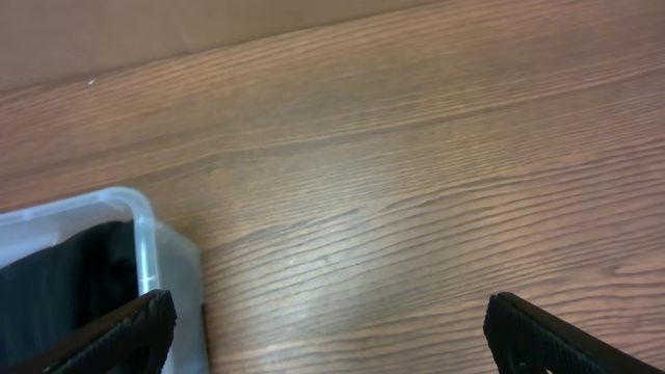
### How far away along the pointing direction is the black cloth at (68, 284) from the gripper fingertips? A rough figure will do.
About 10cm.

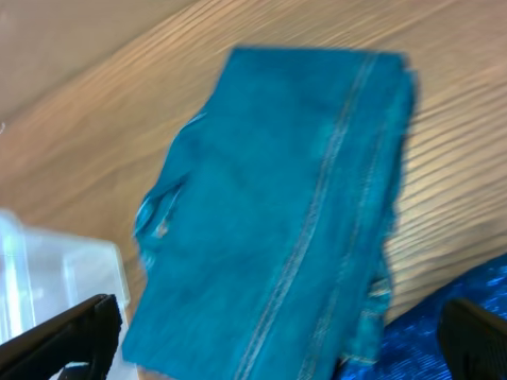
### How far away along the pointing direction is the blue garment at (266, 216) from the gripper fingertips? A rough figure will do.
About 18cm.

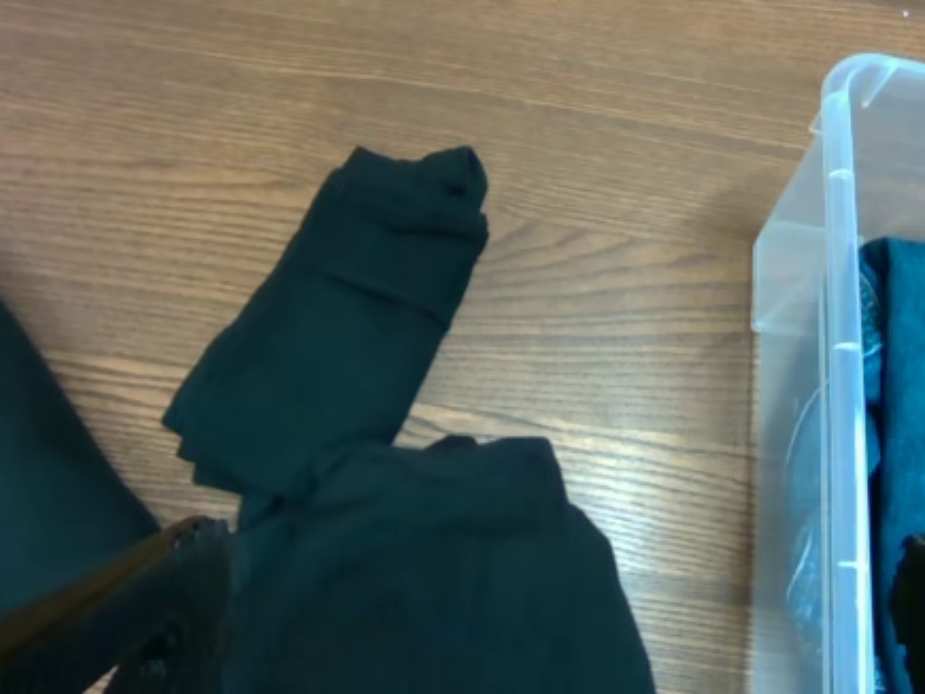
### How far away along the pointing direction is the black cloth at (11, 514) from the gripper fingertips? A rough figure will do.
About 14cm.

